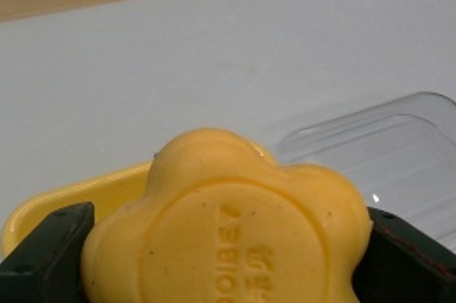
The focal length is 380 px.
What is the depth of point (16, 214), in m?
0.158
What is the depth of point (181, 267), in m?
0.069
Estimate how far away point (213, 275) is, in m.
0.069
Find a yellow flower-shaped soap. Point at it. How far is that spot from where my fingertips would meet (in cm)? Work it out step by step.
Where the fingertips would meet: at (215, 228), depth ≈ 11.2 cm
Yellow flower-shaped soap: at (220, 261), depth ≈ 6.9 cm
Ahead = object depth - fingertip depth = 6.9 - 11.2 = -4.3 cm
Right of the fingertips ≈ -0.3 cm
Down from the fingertips ≈ 0.3 cm
Straight-line distance = sqrt(ahead^2 + right^2 + down^2) = sqrt((-4.3)^2 + (-0.3)^2 + 0.3^2) = 4.3 cm
